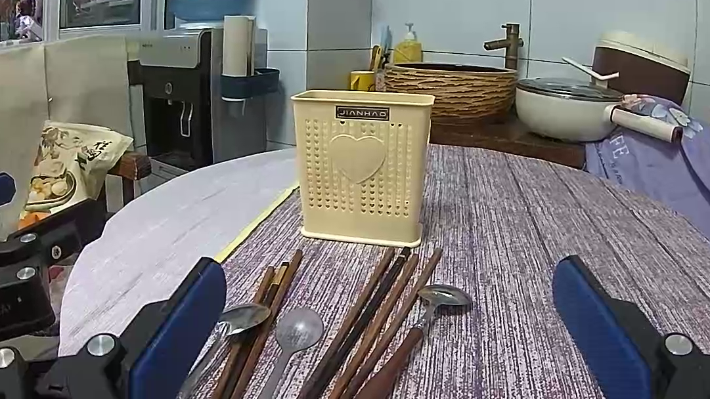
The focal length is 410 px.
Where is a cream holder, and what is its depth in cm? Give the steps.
Position in the image: (363, 168)
Opposite edges: (296, 166), (425, 171)
Span in the image = √((425 - 296)² + (171 - 166)²) = 129 px
Actual span ≈ 13.4 cm
Depth = focal length × actual span / span in the image = 410 × 13.4 / 129 = 42.6 cm
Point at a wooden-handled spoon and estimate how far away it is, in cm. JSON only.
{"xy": [408, 348], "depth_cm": 25.3}
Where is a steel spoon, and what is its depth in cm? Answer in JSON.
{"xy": [243, 316], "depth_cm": 27.2}
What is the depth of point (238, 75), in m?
1.03
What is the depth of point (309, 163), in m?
0.41
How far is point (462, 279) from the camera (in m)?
0.36
